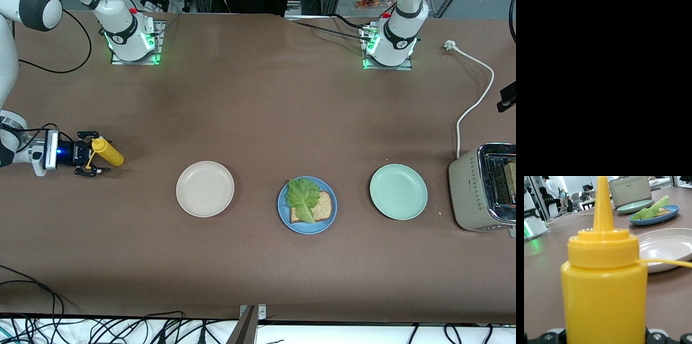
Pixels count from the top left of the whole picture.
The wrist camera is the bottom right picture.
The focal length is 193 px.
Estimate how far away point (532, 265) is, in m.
0.597
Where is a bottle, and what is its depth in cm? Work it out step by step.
Position in the image: (604, 294)
Edge pixels: (560, 271), (647, 271)
Apparent size = 647 − 560 = 87 px
Physical size ≈ 4.4 cm
Distance from the camera = focal length × physical size ÷ apparent size = 193 × 4.4 ÷ 87 = 9.8 cm
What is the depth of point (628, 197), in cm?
119.8
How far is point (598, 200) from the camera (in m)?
0.099
